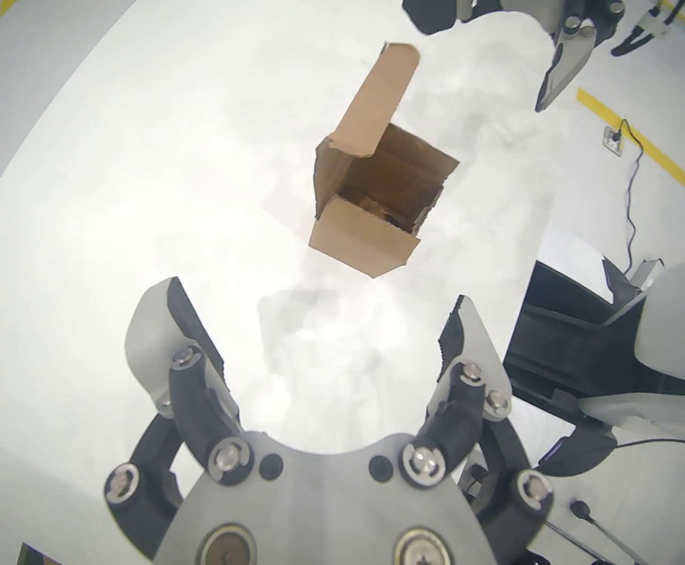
[request] Looking at this photo, is pixel 234,261 farther from the camera than pixel 583,216?
[reply] No
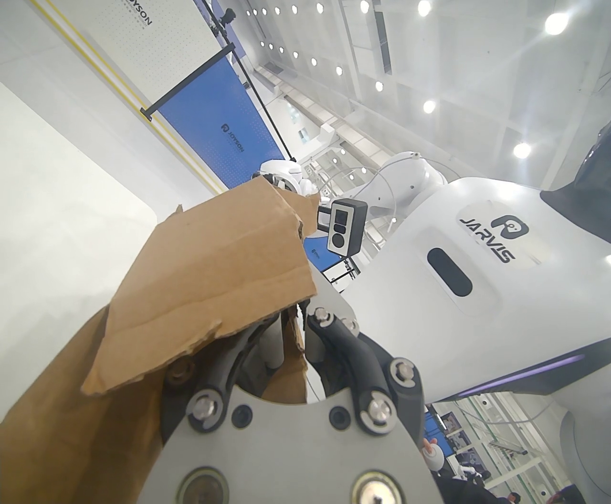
[request] Looking at this photo, is pixel 198,161 farther from the camera than pixel 151,63?
[reply] Yes
